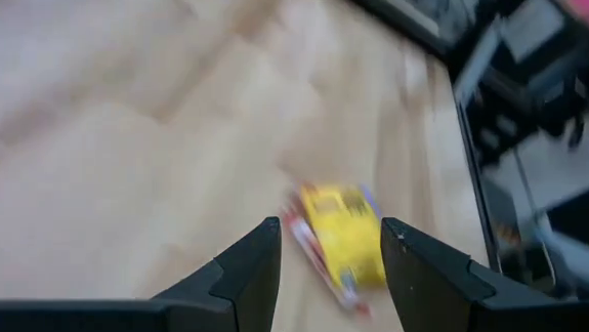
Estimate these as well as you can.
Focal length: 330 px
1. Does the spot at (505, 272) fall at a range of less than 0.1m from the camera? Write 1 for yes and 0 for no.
0
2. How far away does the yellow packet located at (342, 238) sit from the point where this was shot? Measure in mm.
233mm.
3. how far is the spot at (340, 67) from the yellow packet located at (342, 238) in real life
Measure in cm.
25cm.
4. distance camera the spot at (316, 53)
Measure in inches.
16in.
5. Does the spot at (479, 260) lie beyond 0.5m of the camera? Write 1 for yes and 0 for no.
0
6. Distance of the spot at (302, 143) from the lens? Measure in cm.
29cm.
